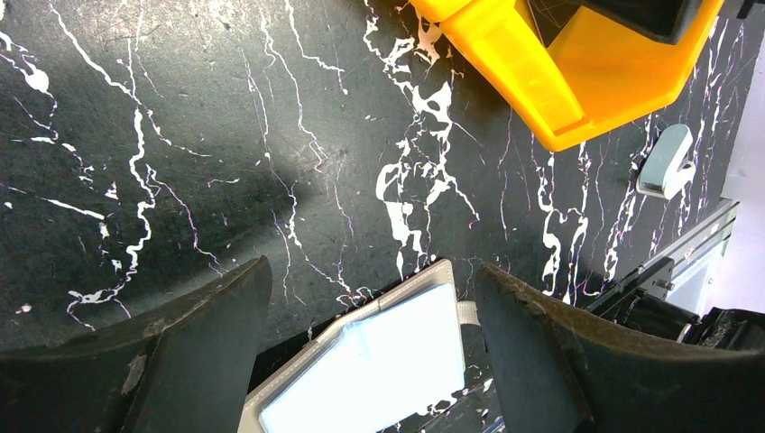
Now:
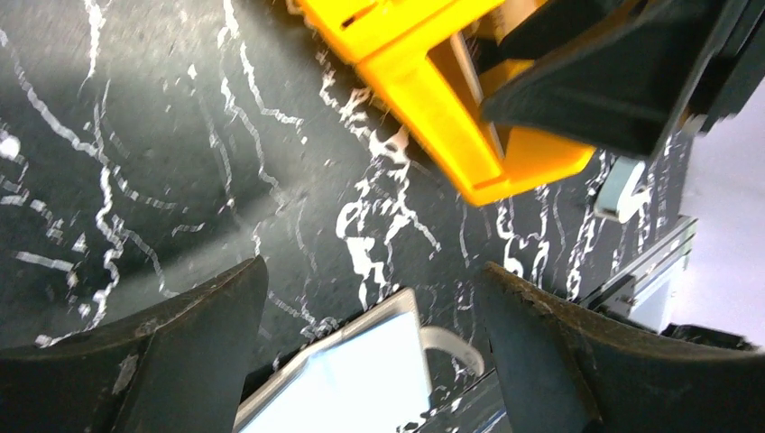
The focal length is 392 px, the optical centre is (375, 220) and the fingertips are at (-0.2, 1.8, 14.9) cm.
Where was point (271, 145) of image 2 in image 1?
[310, 94]
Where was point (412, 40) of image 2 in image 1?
out of view
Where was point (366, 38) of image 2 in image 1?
out of view
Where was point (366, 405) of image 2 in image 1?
[400, 380]
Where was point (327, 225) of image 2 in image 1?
[365, 186]
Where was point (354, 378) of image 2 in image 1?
[388, 351]
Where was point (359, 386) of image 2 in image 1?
[393, 360]
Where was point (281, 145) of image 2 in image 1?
[321, 95]
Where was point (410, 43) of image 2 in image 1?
out of view
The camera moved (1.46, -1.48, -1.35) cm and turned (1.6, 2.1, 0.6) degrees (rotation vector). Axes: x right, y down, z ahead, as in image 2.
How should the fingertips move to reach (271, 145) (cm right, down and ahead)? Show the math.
Match in image 1: (310, 94)
Lens distortion: small
Corrected for the turn = (310, 94) rotated by (-1.6, -2.1, -0.6) degrees = (294, 106)
Shift in y = 106 − 145 = -39 px
Pixels from centre = 106 − 220 = -114 px
Depth = (focal length × move down − pixels from centre × move ahead) ÷ shift = (392 × (-1.48) − (-114) × (-1.35)) ÷ (-39) = (-580.16 − 153.9) ÷ (-39) = -734.06 ÷ (-39) = 18.8 cm
Right of the camera = (x − centre x) × depth ÷ focal length = (271 − 375) × 18.8 ÷ 392 = -5.0 cm
Down from the camera = (y − centre y) × depth ÷ focal length = (145 − 220) × 18.8 ÷ 392 = -3.6 cm
Offset = (right, down, depth) − fingertips = (-5.0, -3.6, 18.8) − (-0.2, 1.8, 14.9) = (-4.8, -5.4, 3.9) cm
Between the fingers? no
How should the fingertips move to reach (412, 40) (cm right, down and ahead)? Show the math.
Match in image 1: out of view, so can't triangulate
Estimated depth ≈ 15.9 cm
Right of the camera = (x − centre x) × depth ÷ focal length = (412 − 375) × 15.9 ÷ 392 = 1.5 cm
Down from the camera = (y − centre y) × depth ÷ focal length = (40 − 220) × 15.9 ÷ 392 = -7.3 cm
Offset = (right, down, depth) − fingertips = (1.5, -7.3, 15.9) − (-0.2, 1.8, 14.9) = (1.7, -9.1, 1.0) cm
Between the fingers? no
